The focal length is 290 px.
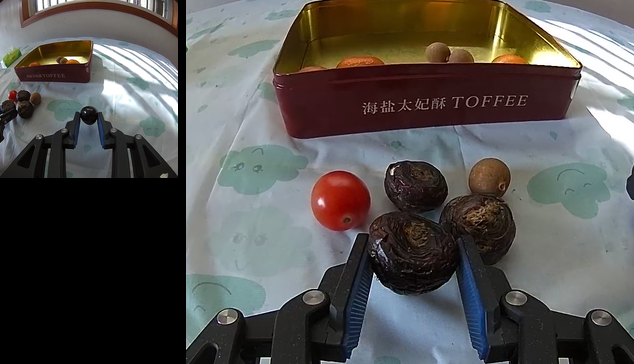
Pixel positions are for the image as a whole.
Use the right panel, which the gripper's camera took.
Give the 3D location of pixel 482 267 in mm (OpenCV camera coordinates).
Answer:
(24, 29, 92)

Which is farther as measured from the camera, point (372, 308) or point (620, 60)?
point (620, 60)

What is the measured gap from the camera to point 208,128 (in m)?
0.201

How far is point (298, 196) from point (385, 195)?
2.06 inches

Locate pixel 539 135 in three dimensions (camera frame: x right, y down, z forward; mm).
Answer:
(101, -35, 209)

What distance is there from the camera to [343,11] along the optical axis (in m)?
0.281

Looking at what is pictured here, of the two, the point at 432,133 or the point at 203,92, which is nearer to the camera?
the point at 432,133

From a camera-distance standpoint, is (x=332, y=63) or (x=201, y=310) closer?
(x=201, y=310)

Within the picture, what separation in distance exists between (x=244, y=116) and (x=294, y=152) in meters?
0.071

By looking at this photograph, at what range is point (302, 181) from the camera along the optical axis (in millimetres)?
172

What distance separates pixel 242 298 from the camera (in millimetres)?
122

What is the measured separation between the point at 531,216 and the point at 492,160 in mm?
42

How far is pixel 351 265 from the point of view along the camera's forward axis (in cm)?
9.4

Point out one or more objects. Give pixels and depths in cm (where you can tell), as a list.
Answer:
- open red toffee tin [327,111]: 18.3 cm
- red tomato [341,200]: 13.8 cm
- brown longan [489,177]: 15.4 cm
- dark wrinkled water chestnut [412,263]

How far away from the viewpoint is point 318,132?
195mm

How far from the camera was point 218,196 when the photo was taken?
16.0 cm

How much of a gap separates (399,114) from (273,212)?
10.4cm

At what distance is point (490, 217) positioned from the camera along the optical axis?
0.129 m
